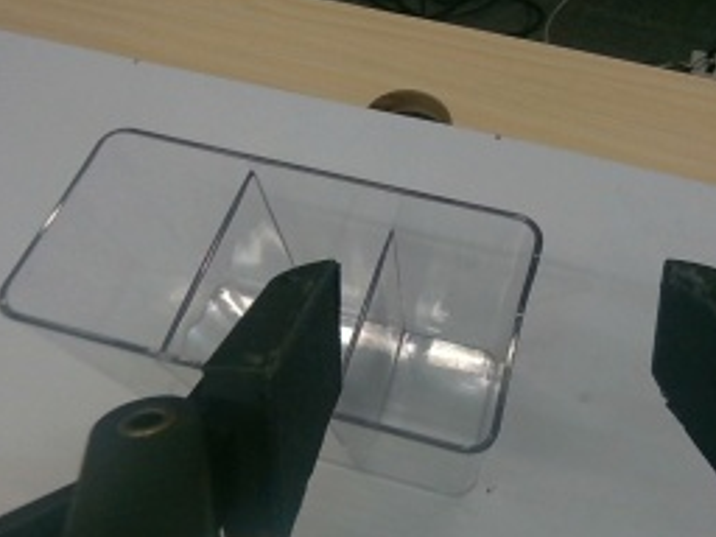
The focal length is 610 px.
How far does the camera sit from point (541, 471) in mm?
223

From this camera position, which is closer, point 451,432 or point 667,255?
point 451,432

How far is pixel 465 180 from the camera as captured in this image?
0.292 meters

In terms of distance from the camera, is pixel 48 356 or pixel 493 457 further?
pixel 48 356

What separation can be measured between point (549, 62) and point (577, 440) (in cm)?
22.8

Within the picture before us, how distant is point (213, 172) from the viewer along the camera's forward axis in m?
0.183

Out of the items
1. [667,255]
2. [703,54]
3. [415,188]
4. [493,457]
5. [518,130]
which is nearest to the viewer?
[493,457]

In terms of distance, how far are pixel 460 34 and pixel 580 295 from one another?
0.647 feet

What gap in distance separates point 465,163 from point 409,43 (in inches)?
4.58

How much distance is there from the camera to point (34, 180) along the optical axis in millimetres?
319

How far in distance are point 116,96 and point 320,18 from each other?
13.3 cm

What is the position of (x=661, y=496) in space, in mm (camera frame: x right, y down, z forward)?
(113, 85, 213)

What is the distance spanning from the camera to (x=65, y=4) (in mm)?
419

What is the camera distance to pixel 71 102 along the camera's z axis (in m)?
0.344

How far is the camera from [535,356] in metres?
0.245

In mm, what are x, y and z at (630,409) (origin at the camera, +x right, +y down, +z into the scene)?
(109, 57, 230)

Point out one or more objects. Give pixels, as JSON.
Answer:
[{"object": "clear divided box", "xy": [227, 311]}]

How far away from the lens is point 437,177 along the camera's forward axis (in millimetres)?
294
